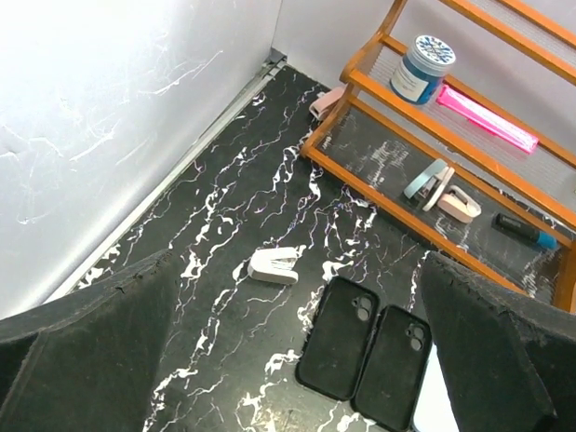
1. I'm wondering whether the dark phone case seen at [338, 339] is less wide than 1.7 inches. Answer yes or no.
no
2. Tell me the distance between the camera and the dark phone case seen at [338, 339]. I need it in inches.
20.4 inches
